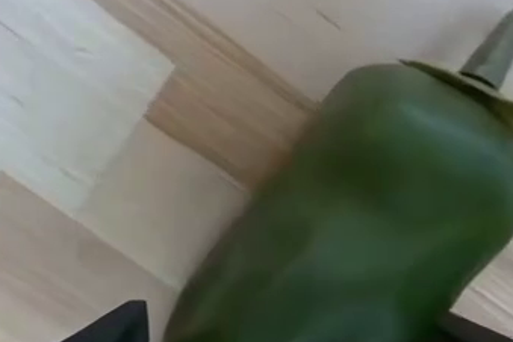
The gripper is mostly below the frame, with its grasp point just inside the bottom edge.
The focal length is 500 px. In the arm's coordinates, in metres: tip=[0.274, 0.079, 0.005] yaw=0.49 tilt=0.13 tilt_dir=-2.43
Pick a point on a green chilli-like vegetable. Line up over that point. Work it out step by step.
Green chilli-like vegetable: at (344, 262)
Where the gripper would land: (290, 327)
Error right in the image ≈ 0.009 m
Error up in the image ≈ 0.023 m
Image right, in the arm's axes = (cos(yaw), sin(yaw)) = (cos(0.49), sin(0.49)) = (0.882, 0.471)
Image up, in the arm's axes = (-sin(yaw), cos(yaw)) = (-0.471, 0.882)
Move = error right · image right + error up · image up = 0.009 · (0.882, 0.471) + 0.023 · (-0.471, 0.882) = (-0.003, 0.025) m
Target = tip + move = (0.274, 0.079) + (-0.003, 0.025) = (0.271, 0.104) m
Distance to move = √((-0.003)² + 0.025²) = 0.025 m
Lined up before the move (within 0.02 m)? 0.025 ≥ 0.02, so no
